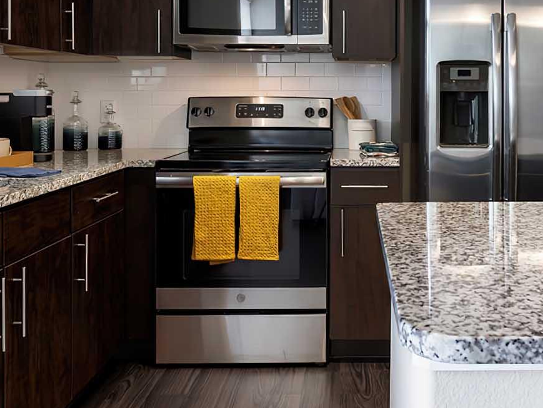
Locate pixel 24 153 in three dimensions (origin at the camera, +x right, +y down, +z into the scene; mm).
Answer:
(-952, -212, 2903)

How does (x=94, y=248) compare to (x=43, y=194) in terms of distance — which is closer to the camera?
(x=43, y=194)

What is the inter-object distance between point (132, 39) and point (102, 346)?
1341 millimetres

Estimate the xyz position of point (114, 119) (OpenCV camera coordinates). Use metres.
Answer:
(-0.79, -0.44, 3.70)

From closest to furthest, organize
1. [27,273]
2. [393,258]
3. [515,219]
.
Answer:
1. [393,258]
2. [515,219]
3. [27,273]

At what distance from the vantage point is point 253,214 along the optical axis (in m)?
2.99

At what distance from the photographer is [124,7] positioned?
327 centimetres

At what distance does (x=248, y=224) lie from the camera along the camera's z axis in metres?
3.00

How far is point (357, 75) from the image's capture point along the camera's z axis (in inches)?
139

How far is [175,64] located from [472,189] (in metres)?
1.65

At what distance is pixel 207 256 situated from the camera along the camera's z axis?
3.02 m

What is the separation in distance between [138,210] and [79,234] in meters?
0.48

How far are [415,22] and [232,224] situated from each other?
130 cm

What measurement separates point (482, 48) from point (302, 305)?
4.31 ft

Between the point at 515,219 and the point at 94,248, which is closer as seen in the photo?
the point at 515,219

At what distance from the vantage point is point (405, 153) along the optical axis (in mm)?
3489

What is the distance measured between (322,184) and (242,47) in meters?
0.78

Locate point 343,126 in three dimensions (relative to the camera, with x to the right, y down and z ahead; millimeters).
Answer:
(376, -403, 3622)

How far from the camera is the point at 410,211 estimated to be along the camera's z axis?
1.45m

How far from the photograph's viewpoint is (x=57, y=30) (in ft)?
9.67

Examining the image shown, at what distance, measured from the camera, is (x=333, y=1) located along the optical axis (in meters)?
3.18

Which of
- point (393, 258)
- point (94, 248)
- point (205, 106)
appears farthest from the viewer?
point (205, 106)

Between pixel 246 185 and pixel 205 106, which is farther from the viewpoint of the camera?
pixel 205 106
